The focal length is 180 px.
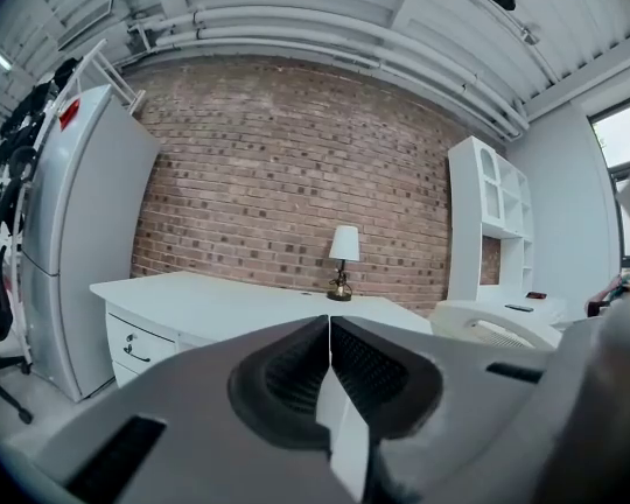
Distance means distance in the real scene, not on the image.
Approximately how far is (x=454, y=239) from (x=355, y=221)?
2.463 ft

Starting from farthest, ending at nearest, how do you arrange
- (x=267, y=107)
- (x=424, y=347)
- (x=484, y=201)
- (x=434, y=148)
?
1. (x=434, y=148)
2. (x=267, y=107)
3. (x=484, y=201)
4. (x=424, y=347)

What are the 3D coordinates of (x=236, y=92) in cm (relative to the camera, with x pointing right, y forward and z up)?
(-58.8, 91.3, 111.8)

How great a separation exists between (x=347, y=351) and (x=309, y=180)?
102.1 cm

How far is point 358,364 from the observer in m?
0.082

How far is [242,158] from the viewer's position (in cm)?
93.8

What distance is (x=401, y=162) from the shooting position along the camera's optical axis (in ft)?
3.509

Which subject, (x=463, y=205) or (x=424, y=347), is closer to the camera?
(x=424, y=347)

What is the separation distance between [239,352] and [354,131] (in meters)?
1.326

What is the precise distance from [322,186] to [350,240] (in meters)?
0.392

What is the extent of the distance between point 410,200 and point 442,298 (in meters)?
0.773

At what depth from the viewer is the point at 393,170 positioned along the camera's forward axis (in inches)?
41.75

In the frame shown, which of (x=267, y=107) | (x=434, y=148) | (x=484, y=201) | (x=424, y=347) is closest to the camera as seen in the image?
(x=424, y=347)

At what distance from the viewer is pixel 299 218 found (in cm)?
98.7

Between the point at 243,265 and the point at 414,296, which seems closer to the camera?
the point at 243,265

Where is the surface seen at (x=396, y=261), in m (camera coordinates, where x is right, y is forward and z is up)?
(0.519, 1.067, -0.071)

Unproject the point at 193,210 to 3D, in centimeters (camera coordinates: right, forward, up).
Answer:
(-71.9, 90.8, 22.8)

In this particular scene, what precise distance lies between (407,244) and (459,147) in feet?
2.889

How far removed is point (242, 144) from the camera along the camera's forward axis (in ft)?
3.068

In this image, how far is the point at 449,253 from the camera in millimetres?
1128

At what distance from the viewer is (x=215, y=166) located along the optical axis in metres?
0.919

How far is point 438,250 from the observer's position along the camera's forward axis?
3.649ft

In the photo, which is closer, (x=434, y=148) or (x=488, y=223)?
(x=488, y=223)
